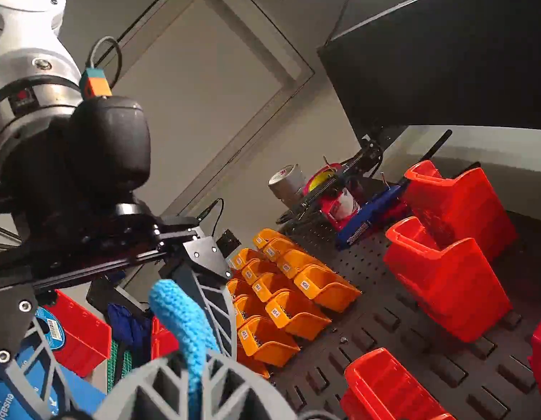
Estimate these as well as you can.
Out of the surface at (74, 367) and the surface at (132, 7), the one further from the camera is the surface at (132, 7).
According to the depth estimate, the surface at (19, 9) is 20 cm from the camera.
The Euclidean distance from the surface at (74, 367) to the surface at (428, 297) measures 56 cm.
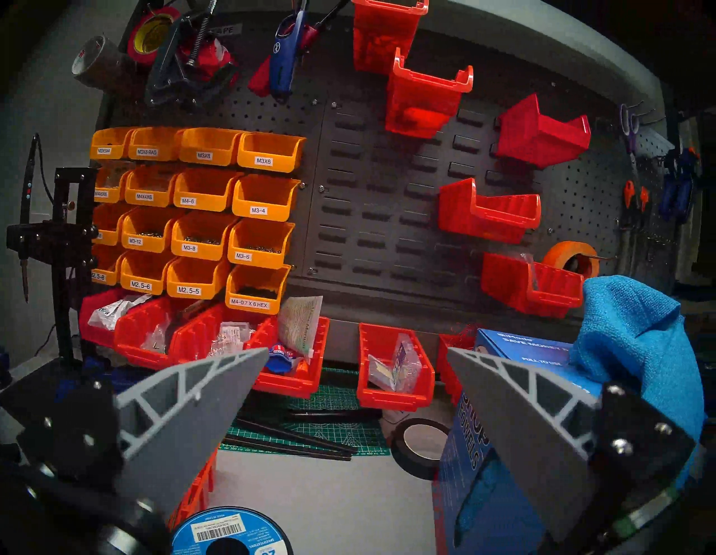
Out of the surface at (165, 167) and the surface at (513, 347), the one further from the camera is the surface at (165, 167).
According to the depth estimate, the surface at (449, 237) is 51 cm from the camera.
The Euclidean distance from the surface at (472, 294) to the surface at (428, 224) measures 16 cm.
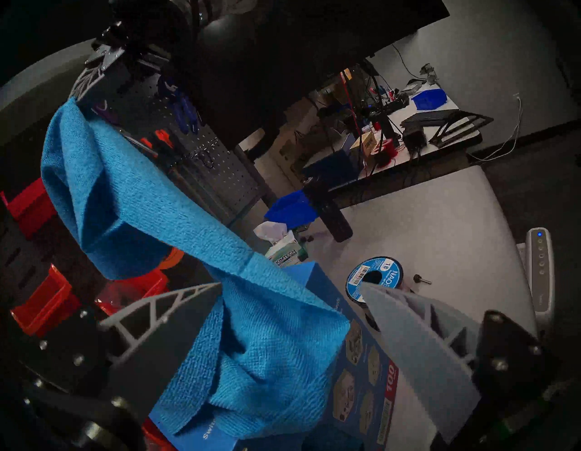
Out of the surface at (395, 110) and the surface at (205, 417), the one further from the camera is the surface at (395, 110).
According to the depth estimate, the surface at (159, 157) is 53 cm from the camera.
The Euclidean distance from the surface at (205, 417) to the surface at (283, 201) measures 68 cm.
